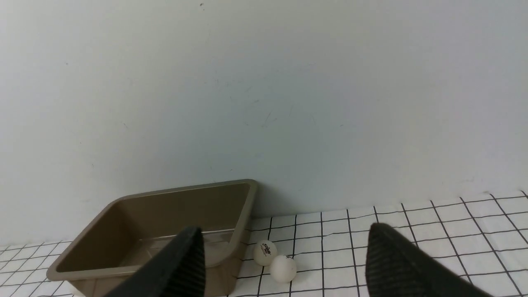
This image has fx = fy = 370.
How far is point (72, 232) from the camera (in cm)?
83.2
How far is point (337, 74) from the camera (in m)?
0.57
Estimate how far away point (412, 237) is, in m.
0.57
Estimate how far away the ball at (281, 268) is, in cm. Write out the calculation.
Actual size ≈ 3.9 cm
Endpoints: (269, 268), (296, 268)
Size in pixels = 296 - 269 = 27 px
Depth = focal length × actual size / size in pixels = 370 × 3.9 / 27 = 53.4 cm
